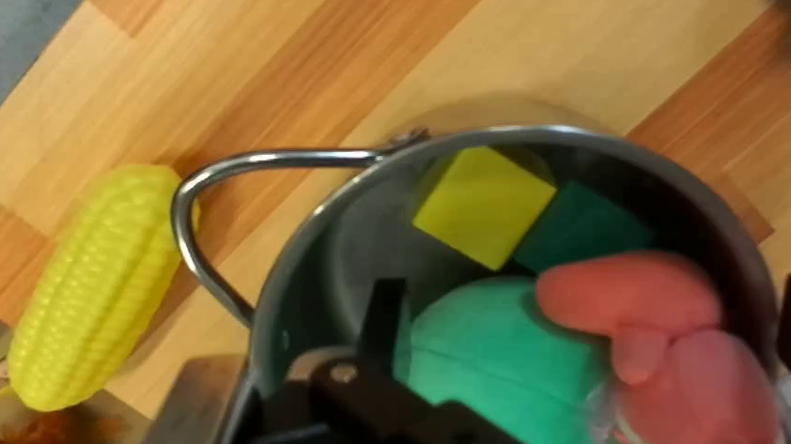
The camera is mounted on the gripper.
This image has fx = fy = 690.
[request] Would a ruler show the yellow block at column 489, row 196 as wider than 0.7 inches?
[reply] yes
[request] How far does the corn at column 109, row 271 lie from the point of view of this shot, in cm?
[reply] approx. 19.4 centimeters
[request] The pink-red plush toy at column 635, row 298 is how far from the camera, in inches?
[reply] approx. 7.0 inches
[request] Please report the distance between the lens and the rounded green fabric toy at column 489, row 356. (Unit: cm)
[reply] approx. 18.1 centimeters
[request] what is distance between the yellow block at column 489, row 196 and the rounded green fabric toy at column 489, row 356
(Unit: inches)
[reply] approx. 1.8 inches
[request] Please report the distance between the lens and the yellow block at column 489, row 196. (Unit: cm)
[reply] approx. 19.5 centimeters
